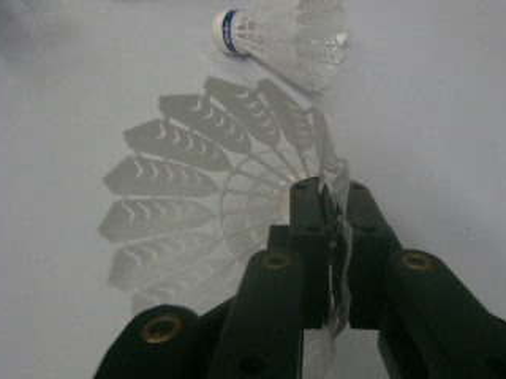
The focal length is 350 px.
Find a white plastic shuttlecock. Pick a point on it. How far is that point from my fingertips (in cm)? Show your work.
Where the fingertips would meet: at (319, 209), depth ~ 11.2 cm
White plastic shuttlecock: at (291, 33), depth ~ 17.9 cm
Ahead = object depth - fingertip depth = 17.9 - 11.2 = 6.7 cm
Right of the fingertips ~ -0.9 cm
Down from the fingertips ~ -8.7 cm
Distance = sqrt(ahead**2 + right**2 + down**2) = sqrt(6.7**2 + (-0.9)**2 + (-8.7)**2) = 11.0 cm
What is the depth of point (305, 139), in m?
0.153
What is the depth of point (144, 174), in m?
0.137
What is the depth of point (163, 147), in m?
0.136
